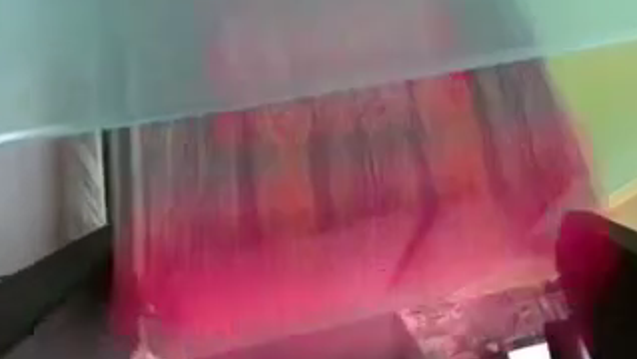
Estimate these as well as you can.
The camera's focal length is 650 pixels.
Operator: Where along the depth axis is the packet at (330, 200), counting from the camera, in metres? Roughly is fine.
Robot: 0.09 metres
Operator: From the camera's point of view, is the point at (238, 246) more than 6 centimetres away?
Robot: yes
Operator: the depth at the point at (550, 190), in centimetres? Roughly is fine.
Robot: 10 centimetres
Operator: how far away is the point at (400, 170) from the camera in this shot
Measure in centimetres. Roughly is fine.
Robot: 9 centimetres
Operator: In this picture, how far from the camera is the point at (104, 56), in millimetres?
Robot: 91 millimetres
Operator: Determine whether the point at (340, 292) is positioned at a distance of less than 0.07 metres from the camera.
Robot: no
